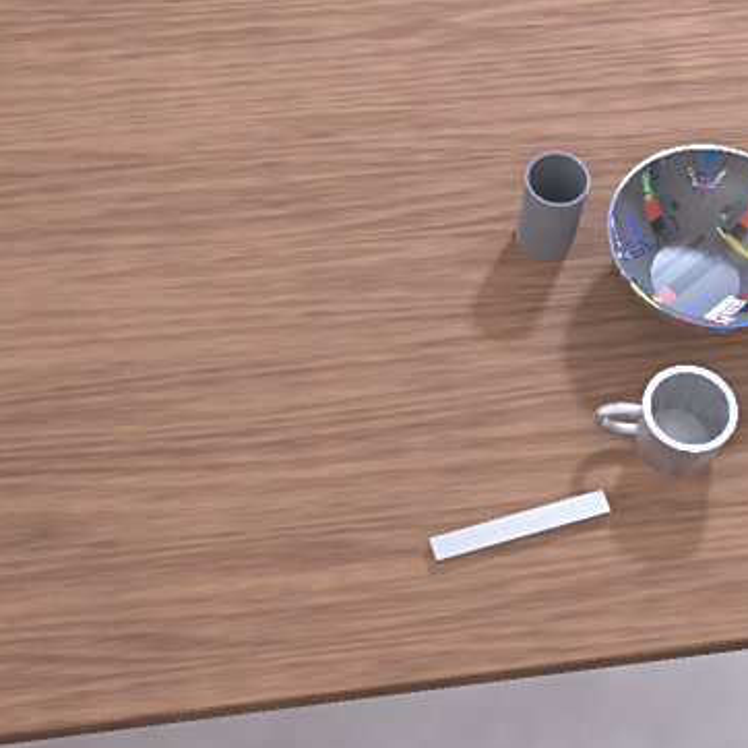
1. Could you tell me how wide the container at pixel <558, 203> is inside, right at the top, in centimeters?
4.8 cm.
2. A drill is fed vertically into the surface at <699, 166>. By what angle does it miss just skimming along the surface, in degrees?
26 degrees.
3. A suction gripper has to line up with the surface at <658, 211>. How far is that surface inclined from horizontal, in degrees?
49 degrees.
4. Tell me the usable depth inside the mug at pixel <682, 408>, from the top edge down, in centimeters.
5.7 cm.
